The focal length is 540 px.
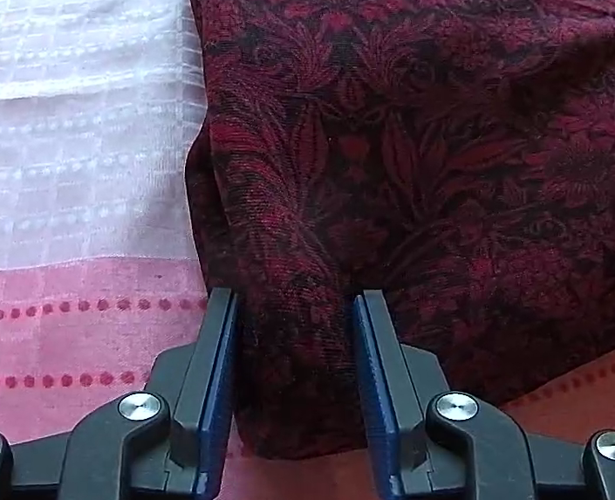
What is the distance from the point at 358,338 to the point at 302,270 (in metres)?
0.017

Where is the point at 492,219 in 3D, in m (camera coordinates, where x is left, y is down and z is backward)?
(-0.042, -0.006, -0.117)

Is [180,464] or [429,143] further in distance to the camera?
[429,143]

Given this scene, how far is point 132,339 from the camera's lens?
4.70 inches

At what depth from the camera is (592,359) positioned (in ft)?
0.394

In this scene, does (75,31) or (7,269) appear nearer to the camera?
(7,269)

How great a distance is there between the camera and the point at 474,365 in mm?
112

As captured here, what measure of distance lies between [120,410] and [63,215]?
7.5 centimetres

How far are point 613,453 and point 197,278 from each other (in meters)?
0.100

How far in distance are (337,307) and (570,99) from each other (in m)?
0.084

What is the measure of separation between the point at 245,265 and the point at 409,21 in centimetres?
7.4

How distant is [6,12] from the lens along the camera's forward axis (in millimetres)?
169

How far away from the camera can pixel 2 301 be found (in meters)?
0.119

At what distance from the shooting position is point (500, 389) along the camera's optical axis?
0.116 meters

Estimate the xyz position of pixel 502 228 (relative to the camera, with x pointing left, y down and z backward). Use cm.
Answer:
(-4.5, -0.4, -11.6)

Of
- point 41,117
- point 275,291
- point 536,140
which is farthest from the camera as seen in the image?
point 41,117

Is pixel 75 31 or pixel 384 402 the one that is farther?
pixel 75 31

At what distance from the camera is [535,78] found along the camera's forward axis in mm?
125

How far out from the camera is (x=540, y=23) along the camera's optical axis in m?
0.131

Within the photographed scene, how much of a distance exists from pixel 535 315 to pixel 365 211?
0.045m

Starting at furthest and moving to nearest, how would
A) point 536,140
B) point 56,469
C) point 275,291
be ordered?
point 536,140 → point 275,291 → point 56,469

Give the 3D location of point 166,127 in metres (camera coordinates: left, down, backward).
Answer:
(0.042, -0.035, -0.149)

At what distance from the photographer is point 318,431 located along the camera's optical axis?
0.107 m
